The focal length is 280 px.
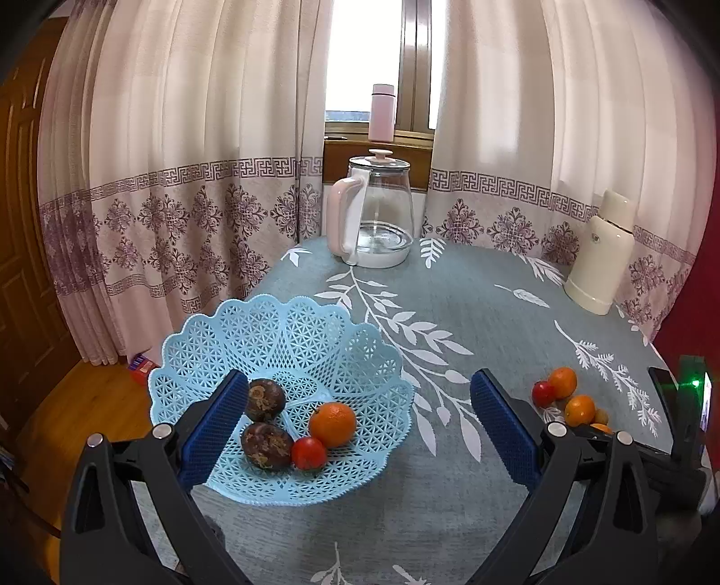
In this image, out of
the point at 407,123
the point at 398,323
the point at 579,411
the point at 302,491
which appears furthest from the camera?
the point at 407,123

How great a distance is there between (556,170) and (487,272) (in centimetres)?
37.0

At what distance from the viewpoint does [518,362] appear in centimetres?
30.5

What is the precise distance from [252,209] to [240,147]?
17.0 cm

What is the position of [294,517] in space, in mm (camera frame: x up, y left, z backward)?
(-162, 46, -149)

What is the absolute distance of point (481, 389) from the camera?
9.8 centimetres

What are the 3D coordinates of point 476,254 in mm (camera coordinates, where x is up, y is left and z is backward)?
(91, -266, -577)

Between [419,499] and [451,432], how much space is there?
0.076 metres

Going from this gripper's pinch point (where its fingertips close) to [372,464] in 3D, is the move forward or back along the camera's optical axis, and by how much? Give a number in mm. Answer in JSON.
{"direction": "forward", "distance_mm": 32}

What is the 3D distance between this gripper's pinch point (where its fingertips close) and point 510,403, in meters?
0.073

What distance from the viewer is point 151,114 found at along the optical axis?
0.557 meters

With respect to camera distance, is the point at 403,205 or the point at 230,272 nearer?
the point at 403,205

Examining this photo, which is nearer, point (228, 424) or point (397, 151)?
point (228, 424)

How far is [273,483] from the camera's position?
15.5 centimetres

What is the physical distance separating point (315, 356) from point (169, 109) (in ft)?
2.448

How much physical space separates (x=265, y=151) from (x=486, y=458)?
710mm

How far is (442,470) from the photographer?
7.55 inches

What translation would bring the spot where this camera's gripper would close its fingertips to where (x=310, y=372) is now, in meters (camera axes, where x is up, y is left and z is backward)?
(-0.046, 0.049, -0.147)

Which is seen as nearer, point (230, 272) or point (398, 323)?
point (398, 323)

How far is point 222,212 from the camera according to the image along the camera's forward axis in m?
0.656

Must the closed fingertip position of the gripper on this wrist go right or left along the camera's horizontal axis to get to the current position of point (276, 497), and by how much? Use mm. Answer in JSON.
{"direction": "left", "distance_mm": 50}

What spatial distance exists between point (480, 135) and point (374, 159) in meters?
0.314

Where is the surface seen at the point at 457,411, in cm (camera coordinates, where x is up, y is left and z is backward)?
(-11.6, -10.0, -24.6)

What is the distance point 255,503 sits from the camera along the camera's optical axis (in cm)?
11.4

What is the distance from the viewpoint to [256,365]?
268 millimetres

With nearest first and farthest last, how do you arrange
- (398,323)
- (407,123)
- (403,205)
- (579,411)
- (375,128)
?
(579,411) < (398,323) < (403,205) < (375,128) < (407,123)

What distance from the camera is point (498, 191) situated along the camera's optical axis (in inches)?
23.43
